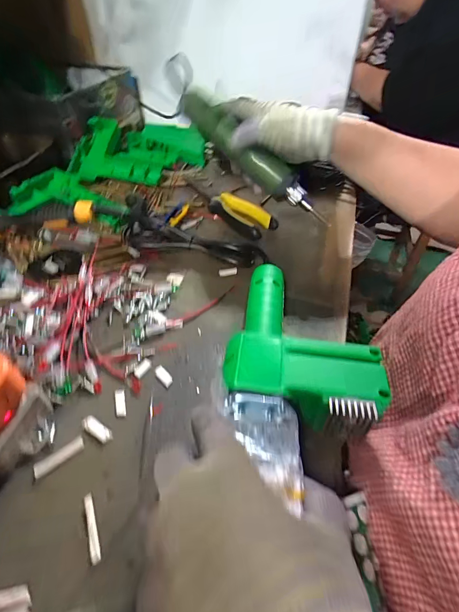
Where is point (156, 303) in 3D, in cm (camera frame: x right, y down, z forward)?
(-7.8, -0.4, 35.1)

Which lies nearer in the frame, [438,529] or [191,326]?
[438,529]

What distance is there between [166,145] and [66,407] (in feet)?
1.51

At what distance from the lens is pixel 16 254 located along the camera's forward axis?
0.39 meters

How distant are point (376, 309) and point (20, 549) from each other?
1.42 m

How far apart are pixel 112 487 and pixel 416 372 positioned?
0.22m

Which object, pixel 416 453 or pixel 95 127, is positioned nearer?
pixel 416 453

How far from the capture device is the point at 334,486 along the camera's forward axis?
0.796ft

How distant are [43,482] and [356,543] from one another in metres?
0.21

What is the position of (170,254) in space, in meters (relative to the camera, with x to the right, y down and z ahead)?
(-0.073, -0.065, 0.404)

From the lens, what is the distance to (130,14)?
1.821 ft

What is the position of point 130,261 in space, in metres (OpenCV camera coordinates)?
(-0.120, -0.056, 0.397)

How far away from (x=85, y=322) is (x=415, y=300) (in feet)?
0.97

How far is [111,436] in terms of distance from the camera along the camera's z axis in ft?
0.85

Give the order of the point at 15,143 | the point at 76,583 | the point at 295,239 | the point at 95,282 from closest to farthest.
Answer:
the point at 76,583 → the point at 95,282 → the point at 295,239 → the point at 15,143

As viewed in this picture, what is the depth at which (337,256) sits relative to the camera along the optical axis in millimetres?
408

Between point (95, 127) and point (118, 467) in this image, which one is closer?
point (118, 467)

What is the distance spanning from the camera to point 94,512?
225 millimetres

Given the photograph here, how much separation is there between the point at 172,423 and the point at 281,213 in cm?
33.7

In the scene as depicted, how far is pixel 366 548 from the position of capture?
22.1 centimetres

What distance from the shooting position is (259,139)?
370 mm

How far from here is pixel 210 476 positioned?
167 millimetres

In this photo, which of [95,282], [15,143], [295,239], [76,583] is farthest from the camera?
[15,143]
